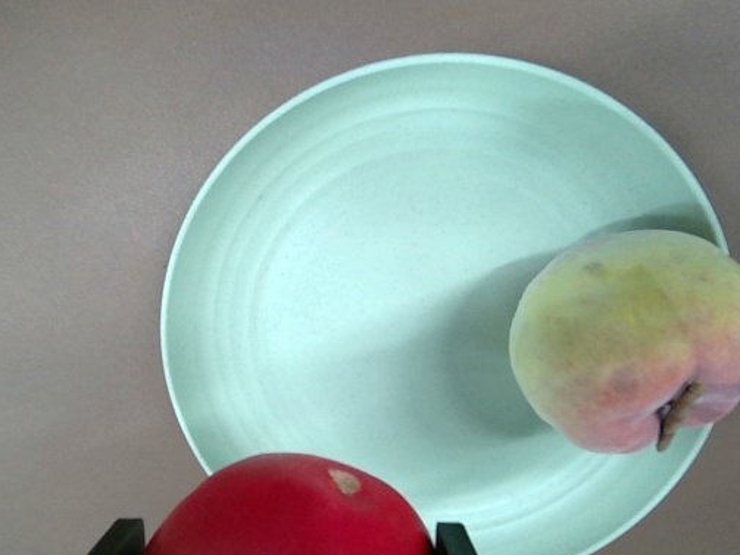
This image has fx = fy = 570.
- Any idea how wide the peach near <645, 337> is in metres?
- I'd put it at 0.079 meters.
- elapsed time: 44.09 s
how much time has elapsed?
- 44.09 s have elapsed.
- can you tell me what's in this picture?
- a peach-like fruit with a short brown stem rests at the right side of a pale mint green plate, while a smooth red object sits between two dark gripper tips at the bottom.
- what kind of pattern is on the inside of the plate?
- faint concentric rings
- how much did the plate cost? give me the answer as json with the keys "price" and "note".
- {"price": null, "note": "can't tell the price from a photo"}
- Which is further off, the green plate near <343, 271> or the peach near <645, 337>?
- That's the green plate.
